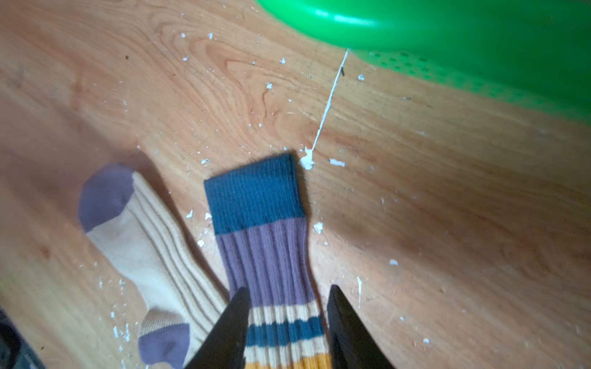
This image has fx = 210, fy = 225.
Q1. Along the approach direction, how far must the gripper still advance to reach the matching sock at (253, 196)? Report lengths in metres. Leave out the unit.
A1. 0.068

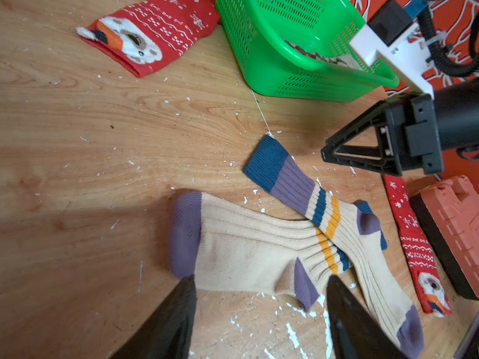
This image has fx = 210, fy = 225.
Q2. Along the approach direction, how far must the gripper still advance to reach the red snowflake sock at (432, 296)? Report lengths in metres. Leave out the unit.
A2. 0.136

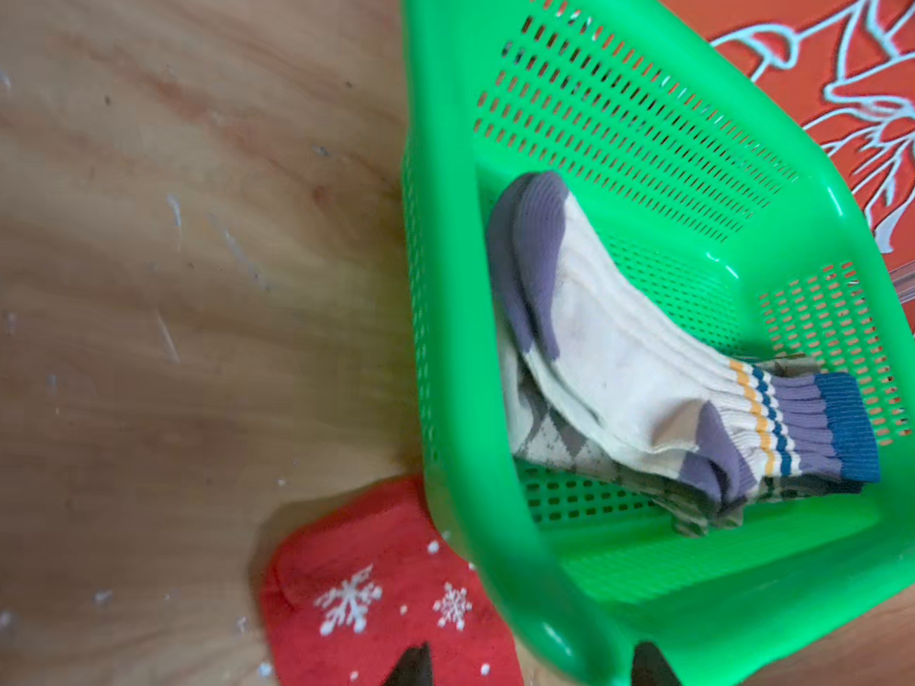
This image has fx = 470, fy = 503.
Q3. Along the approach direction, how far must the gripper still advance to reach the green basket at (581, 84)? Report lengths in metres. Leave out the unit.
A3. 0.210

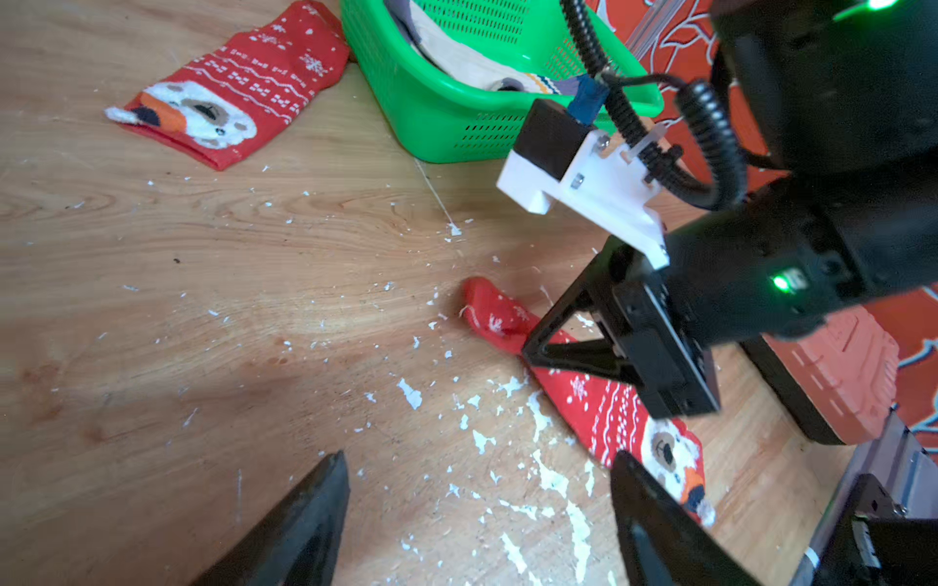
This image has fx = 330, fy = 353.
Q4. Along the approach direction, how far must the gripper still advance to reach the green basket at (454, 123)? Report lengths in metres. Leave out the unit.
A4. 0.229

